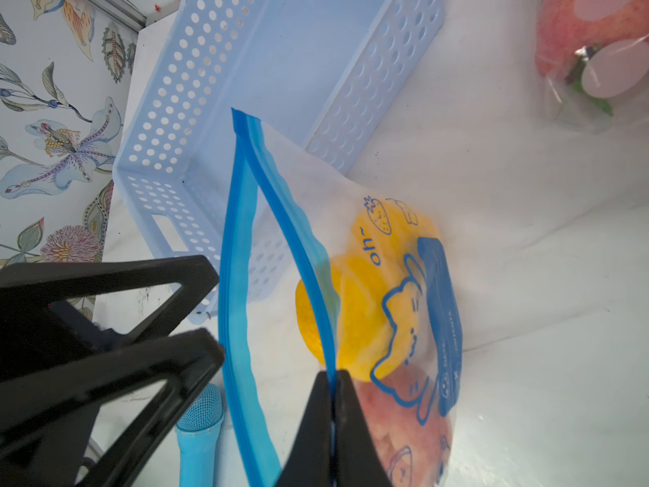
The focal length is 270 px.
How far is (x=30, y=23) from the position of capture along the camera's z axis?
1.460ft

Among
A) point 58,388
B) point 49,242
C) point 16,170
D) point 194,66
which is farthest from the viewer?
point 49,242

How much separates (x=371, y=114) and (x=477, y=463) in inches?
10.17

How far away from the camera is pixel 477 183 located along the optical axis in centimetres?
20.5

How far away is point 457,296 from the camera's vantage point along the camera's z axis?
20.8cm

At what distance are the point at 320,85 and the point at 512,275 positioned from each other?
246 millimetres

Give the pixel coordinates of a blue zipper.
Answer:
(241, 253)

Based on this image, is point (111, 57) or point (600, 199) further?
point (111, 57)

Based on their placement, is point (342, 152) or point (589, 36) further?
point (342, 152)

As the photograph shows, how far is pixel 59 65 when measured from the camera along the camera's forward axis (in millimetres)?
487

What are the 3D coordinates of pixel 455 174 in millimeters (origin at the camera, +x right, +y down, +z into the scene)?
(105, -52, 213)

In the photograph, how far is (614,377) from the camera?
0.530 ft

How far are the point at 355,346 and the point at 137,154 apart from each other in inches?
14.87

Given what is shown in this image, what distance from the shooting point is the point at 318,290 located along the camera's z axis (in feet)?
0.30

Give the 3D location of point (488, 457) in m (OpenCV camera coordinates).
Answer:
(0.115, 0.139, 0.193)

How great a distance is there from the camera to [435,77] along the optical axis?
225mm

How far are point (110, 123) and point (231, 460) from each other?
24.38 inches

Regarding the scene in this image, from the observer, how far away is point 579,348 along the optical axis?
0.17 meters
